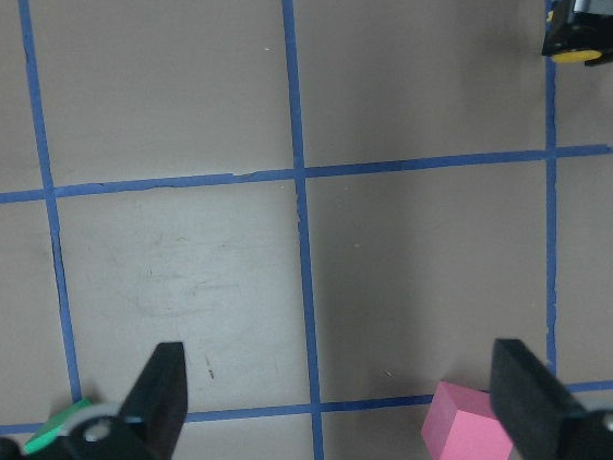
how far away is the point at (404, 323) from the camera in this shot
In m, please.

Approximately 0.500 meters

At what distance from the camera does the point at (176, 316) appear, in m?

Approximately 0.494 meters

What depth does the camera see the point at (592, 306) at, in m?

Approximately 0.502 meters

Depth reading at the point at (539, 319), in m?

Approximately 0.503 meters

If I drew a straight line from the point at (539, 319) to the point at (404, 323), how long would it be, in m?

Approximately 0.133 meters

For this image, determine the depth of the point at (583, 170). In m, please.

Approximately 0.483 meters

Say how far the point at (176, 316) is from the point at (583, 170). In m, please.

Approximately 0.412 meters

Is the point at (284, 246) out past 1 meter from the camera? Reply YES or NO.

NO

